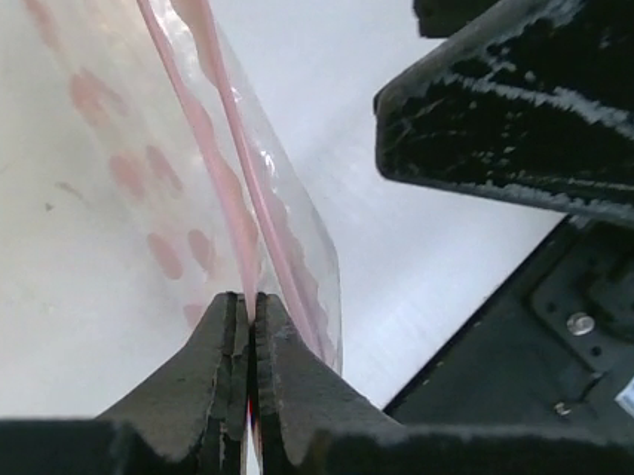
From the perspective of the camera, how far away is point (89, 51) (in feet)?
1.290

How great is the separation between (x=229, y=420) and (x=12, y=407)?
13.79 inches

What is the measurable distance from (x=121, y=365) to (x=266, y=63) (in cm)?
21.1

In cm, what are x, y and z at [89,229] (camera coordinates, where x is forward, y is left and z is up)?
(38.8, 14.2, 0.5)

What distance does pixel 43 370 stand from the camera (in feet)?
1.244

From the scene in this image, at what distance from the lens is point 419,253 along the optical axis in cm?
41.4

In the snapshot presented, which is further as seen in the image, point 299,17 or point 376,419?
point 299,17

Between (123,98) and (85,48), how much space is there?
4.1 centimetres

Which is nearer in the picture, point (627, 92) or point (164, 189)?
point (627, 92)

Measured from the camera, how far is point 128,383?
38.5 centimetres

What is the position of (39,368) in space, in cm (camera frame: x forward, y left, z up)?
(37.9, 17.0, -8.0)

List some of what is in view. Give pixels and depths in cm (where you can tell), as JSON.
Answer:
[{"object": "zip-top bag", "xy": [115, 89], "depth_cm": 39.3}, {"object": "zipper", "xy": [184, 60]}]

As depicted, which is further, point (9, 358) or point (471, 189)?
point (9, 358)

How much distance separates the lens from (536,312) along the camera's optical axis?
16.44 inches

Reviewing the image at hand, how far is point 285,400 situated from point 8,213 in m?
0.353

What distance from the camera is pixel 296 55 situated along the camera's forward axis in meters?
0.413

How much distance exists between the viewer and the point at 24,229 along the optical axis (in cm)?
38.3

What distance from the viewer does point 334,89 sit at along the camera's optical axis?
41.5 centimetres
